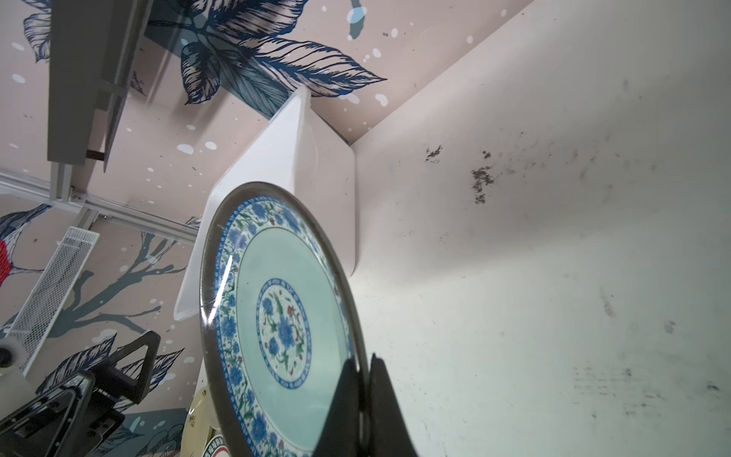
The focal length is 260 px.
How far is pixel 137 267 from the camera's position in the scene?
0.739 meters

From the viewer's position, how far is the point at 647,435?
170mm

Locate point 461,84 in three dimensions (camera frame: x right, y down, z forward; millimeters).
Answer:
(146, -198, 386)

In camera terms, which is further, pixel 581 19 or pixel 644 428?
pixel 581 19

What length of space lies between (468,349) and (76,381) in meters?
0.355

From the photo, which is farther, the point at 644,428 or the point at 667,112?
the point at 667,112

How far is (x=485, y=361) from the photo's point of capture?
0.247 meters

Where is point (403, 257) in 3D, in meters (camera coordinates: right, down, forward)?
(0.053, 0.043, 0.355)

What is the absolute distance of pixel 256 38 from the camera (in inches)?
15.83

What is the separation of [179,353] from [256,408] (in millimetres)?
801

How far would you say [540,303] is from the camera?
0.762 ft

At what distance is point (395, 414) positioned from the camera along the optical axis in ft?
0.220

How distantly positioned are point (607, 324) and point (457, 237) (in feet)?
0.481

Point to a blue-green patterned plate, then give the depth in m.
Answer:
[277, 316], 0.143 m

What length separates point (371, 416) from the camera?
0.230 ft

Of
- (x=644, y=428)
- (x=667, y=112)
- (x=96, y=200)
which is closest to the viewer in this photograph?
(x=644, y=428)

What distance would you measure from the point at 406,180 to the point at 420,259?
12.5 centimetres

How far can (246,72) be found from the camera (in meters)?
0.446
